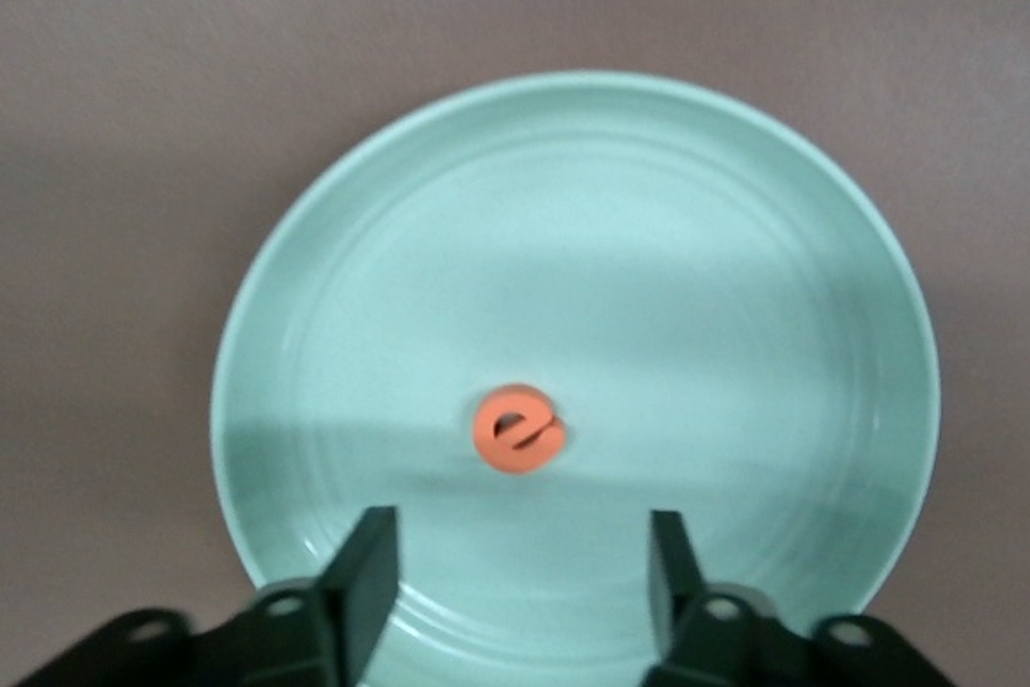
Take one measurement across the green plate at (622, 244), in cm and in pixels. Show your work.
Real size ~ 19.3 cm
Edges: (234, 539), (896, 245)
Size in the image = sqrt((896 - 234)**2 + (539 - 245)**2) = 724 px
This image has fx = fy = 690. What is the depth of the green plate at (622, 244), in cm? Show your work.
Depth = focal length * real size / size in the image = 690 * 19.3 / 724 = 18.4 cm
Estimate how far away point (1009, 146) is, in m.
0.203
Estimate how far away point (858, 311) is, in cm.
19.4
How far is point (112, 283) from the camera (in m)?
0.190
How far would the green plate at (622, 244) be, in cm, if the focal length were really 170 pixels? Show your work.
Depth = focal length * real size / size in the image = 170 * 19.3 / 724 = 4.5 cm
